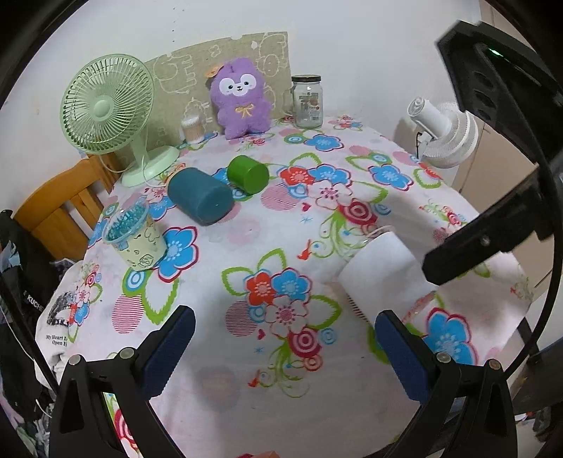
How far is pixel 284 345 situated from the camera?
18.0 cm

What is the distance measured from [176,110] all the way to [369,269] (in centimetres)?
60.5

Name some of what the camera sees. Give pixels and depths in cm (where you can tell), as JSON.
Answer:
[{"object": "teal cup", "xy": [201, 196], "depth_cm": 25.3}, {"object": "clear patterned cup", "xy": [135, 240]}, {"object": "green cup", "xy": [248, 174], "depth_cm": 29.2}, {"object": "green fan", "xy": [109, 109]}]

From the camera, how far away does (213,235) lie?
275 mm

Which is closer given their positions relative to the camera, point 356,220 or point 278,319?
point 278,319

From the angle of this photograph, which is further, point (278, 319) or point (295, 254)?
point (295, 254)

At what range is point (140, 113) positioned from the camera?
0.976 feet

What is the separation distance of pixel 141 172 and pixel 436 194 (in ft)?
1.989

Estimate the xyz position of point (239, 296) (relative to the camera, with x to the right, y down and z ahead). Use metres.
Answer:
(-0.045, 0.052, 0.215)

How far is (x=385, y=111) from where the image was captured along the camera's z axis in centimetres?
63.3

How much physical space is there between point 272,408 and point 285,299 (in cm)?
10.6

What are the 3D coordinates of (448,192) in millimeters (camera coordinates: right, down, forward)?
(297, -96, 298)

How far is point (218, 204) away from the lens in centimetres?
27.2

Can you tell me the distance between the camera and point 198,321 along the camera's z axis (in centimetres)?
19.9

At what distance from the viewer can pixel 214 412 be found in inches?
5.51

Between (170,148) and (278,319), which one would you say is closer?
(278,319)

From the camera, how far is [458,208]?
27.1 centimetres

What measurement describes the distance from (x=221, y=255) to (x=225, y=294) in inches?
2.10
